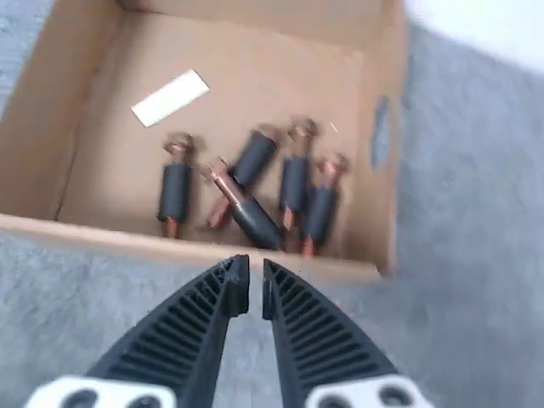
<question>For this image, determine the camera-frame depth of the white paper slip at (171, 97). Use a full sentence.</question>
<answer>Along the camera's viewing axis, the white paper slip at (171, 97) is 0.267 metres out.</answer>
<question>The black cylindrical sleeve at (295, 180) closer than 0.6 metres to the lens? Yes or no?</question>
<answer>yes</answer>
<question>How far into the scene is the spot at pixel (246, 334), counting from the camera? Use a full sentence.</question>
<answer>In this image, the depth of the spot at pixel (246, 334) is roughly 0.229 metres.</answer>
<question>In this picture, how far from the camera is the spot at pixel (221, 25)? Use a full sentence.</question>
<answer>The spot at pixel (221, 25) is at a depth of 0.289 metres.</answer>
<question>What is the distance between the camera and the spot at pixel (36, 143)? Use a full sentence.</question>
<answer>The z-distance from the camera to the spot at pixel (36, 143) is 0.208 metres.</answer>
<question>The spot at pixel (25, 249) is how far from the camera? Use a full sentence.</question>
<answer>From where the picture was taken, the spot at pixel (25, 249) is about 0.233 metres away.</answer>
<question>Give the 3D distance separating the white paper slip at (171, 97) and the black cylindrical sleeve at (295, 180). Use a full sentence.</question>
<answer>distance from the white paper slip at (171, 97) to the black cylindrical sleeve at (295, 180) is roughly 0.108 metres</answer>
